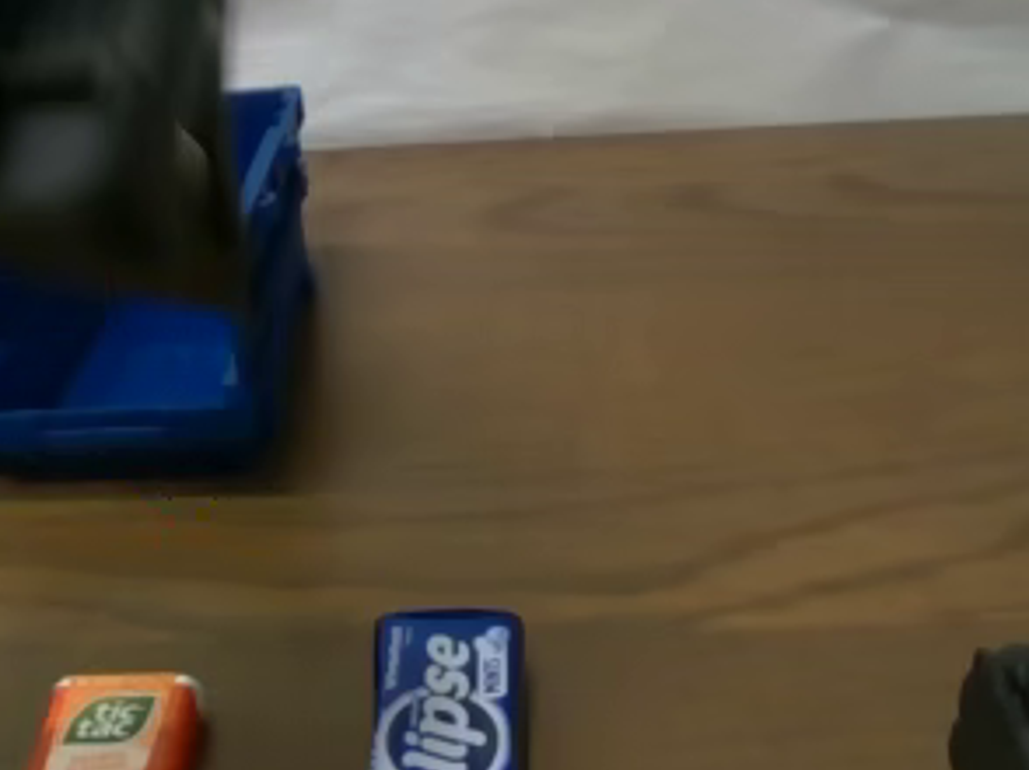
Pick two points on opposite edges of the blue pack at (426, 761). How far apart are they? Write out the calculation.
True size: about 3.3 cm
Opposite edges: (372, 761), (523, 761)
Apparent size = 523 - 372 = 151 px
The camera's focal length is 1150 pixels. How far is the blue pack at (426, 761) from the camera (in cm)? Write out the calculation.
Depth = focal length * true size / apparent size = 1150 * 3.3 / 151 = 25.1 cm
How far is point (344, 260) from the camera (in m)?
0.52
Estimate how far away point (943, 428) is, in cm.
38.7
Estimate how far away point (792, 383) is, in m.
0.42
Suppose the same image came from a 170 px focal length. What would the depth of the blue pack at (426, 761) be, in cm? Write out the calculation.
Depth = focal length * true size / apparent size = 170 * 3.3 / 151 = 3.7 cm
